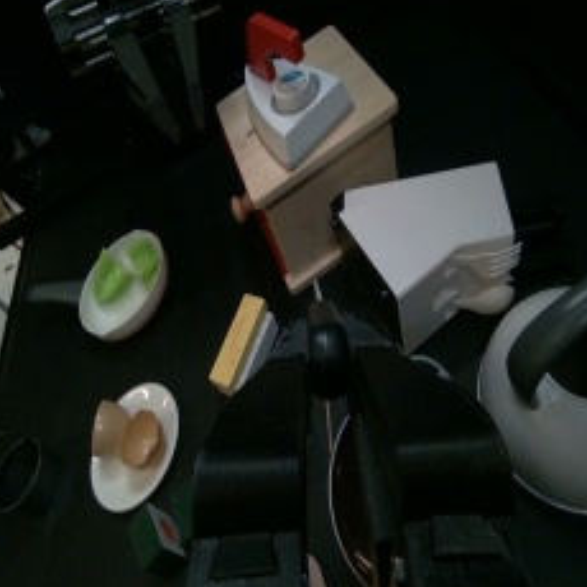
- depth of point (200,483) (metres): 0.073
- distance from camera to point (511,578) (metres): 0.065
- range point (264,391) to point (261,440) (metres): 0.016
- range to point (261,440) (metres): 0.079
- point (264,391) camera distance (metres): 0.095
